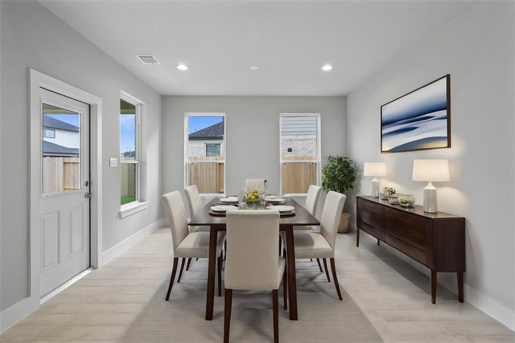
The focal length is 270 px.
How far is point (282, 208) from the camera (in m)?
2.715
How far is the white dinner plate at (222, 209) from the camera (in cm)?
274.7
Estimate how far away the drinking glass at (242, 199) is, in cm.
293.4
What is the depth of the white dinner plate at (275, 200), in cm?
336.5
